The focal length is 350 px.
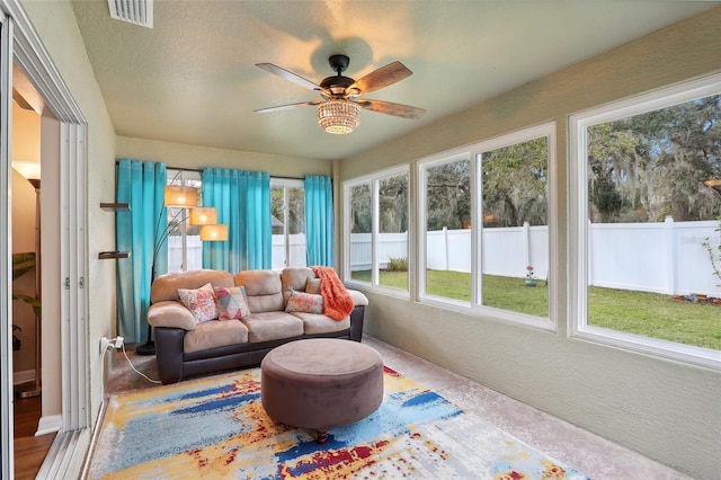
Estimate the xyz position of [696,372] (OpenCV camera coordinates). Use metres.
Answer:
(1.86, 0.73, 1.93)

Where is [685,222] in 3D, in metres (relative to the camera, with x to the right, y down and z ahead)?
(1.97, -0.11, 2.11)

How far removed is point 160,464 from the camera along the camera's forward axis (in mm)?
2020

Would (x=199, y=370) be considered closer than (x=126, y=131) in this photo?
Yes

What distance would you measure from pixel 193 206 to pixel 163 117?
942 mm

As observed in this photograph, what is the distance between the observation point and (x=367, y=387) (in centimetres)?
236

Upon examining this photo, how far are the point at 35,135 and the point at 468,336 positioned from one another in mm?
4037

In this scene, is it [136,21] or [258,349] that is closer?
[136,21]

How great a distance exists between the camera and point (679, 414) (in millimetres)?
1979

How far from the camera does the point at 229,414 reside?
2.57 meters

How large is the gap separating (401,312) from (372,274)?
3.03ft

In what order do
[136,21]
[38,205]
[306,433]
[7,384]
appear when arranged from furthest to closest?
[38,205]
[306,433]
[136,21]
[7,384]

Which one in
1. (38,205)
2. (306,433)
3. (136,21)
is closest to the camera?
(136,21)

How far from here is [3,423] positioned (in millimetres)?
1080

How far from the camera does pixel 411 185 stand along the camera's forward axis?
400 centimetres

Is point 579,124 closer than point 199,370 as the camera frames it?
Yes

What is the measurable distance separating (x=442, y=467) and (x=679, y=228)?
2030 mm

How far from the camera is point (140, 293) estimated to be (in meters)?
4.15

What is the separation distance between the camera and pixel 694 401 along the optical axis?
193cm

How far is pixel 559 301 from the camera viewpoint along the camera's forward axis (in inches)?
101

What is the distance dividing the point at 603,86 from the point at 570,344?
5.83 feet

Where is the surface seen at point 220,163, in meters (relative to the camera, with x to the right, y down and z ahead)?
(-1.89, -1.03, 4.71)

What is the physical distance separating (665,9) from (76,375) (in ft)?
12.9
